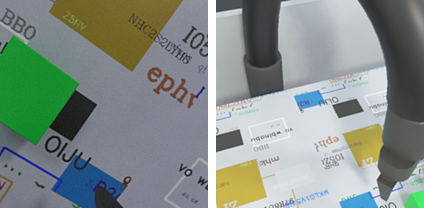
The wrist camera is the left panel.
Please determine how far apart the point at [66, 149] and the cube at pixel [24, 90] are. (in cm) 8 centimeters
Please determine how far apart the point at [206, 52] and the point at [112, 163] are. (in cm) 12 centimeters
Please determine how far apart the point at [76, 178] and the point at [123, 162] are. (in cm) 5 centimeters
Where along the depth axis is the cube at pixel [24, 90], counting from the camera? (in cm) 14 centimeters
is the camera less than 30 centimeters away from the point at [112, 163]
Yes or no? Yes
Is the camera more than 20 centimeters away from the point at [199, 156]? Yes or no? Yes
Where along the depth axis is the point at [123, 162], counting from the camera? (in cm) 22 centimeters
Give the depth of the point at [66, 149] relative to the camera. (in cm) 21 centimeters
